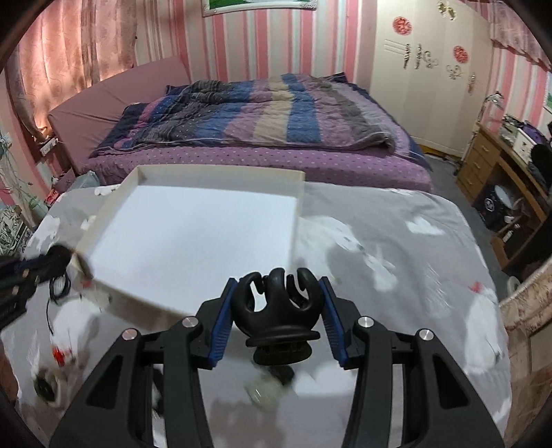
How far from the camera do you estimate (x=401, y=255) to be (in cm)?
25.2

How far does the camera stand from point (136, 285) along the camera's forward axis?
0.744 feet

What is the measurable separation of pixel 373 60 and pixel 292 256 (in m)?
2.193

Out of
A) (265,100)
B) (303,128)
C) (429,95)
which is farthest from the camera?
(429,95)

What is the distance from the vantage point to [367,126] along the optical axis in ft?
3.097

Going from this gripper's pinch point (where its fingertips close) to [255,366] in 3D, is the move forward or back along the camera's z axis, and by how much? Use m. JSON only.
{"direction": "forward", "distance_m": 0.048}

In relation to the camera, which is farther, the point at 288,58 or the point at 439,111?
the point at 288,58

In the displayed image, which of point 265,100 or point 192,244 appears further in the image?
point 265,100

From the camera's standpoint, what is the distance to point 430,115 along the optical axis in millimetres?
1666

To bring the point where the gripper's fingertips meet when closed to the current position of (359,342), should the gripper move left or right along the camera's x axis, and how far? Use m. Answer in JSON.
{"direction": "right", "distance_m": 0.029}

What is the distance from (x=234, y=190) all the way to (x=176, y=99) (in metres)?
1.561

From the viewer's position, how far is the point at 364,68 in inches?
67.10

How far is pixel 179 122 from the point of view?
1.131 m

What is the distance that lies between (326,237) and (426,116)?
8.117 ft

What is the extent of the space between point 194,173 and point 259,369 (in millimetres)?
314

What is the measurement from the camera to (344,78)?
2016mm

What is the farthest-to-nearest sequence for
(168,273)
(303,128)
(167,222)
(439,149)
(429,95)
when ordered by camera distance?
(439,149), (429,95), (303,128), (167,222), (168,273)

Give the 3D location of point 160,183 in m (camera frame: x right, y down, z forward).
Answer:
(-0.222, -0.083, 0.357)

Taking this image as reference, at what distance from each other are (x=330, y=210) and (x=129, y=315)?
1.034 ft

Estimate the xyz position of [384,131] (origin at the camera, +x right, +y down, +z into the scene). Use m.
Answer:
(0.518, -0.457, 0.852)

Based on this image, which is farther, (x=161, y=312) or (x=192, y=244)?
(x=192, y=244)

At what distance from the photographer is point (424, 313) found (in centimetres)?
19.7

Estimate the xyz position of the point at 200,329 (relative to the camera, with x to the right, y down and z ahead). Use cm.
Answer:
(-2.9, 3.9, 7.0)

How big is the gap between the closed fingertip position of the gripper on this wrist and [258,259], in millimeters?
131

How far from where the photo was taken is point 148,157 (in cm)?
98.1

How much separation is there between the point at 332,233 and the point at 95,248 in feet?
1.253

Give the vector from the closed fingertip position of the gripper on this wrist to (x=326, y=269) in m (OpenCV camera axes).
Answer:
(0.059, 0.015, 0.117)
